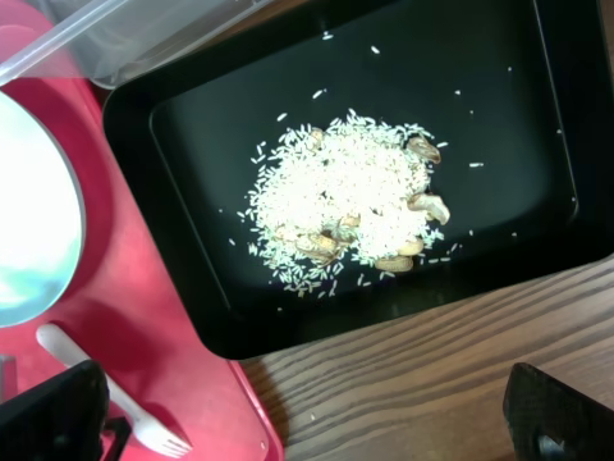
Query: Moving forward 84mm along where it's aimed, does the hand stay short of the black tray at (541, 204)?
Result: yep
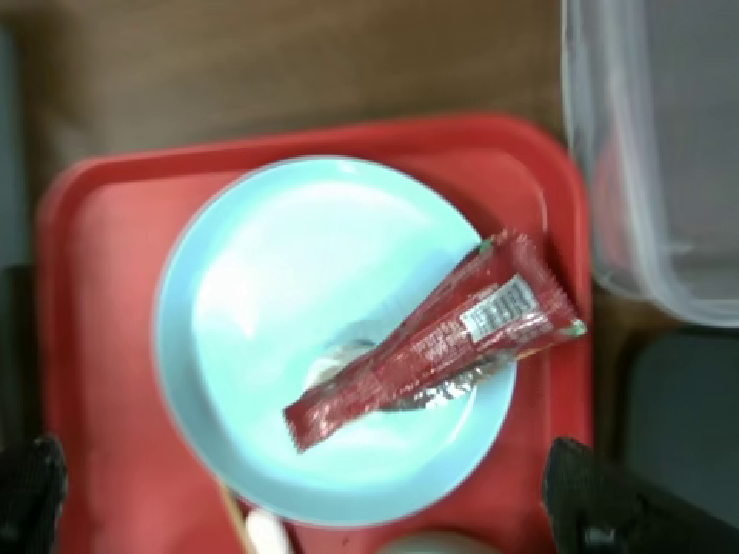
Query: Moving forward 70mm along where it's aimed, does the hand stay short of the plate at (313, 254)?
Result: yep
